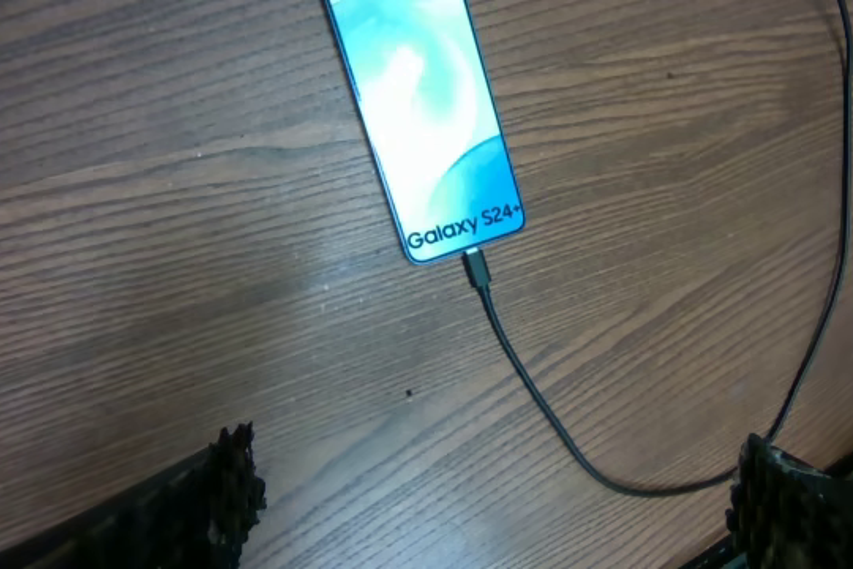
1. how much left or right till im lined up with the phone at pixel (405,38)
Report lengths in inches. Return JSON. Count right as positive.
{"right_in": -2.0}
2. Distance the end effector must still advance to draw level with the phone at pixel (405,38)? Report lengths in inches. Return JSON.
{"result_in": 9.1}
